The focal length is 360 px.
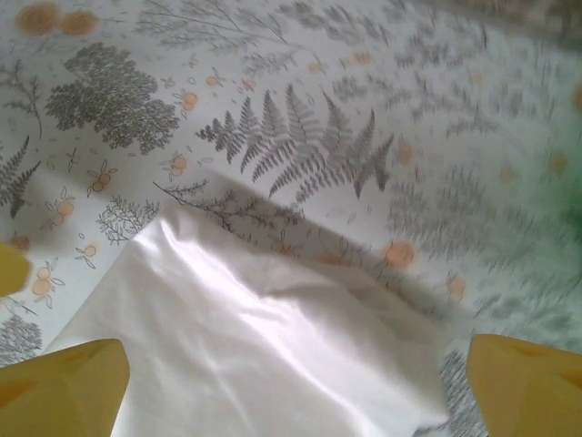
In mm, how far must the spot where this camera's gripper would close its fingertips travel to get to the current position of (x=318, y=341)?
103

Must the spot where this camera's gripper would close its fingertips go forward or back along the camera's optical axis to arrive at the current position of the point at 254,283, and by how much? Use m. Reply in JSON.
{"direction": "forward", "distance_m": 0.108}

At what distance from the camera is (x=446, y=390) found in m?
0.23

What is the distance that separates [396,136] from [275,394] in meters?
0.21

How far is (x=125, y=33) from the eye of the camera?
322mm

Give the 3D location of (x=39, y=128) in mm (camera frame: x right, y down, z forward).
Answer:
(-215, -75, 297)

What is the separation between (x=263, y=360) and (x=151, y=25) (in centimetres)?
30.8

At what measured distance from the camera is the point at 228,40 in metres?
0.32

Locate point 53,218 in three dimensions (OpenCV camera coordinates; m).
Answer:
(-0.187, 0.000, 0.274)

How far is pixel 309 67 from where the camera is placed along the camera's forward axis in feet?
1.00

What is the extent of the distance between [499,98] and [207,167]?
0.25m

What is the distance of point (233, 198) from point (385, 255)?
121mm

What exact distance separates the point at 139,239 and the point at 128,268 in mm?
17

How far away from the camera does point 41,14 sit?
33.2cm

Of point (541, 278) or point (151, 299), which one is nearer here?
point (151, 299)

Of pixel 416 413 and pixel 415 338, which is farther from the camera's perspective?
pixel 415 338

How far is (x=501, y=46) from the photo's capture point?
305 millimetres

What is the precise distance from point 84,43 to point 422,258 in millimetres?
347

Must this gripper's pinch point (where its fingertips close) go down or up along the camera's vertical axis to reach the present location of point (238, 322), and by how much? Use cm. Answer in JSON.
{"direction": "down", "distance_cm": 2.6}

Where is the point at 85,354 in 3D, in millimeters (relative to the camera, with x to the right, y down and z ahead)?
(-48, 31, 81)

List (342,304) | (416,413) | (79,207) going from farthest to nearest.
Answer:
1. (79,207)
2. (342,304)
3. (416,413)

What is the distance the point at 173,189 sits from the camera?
0.908 feet

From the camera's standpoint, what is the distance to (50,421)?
0.07 meters

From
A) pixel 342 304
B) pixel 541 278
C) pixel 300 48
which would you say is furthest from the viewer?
pixel 300 48

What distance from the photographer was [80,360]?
7.8cm

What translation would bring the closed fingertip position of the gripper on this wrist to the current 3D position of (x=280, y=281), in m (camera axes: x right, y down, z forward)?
(-0.009, 0.001, 0.113)
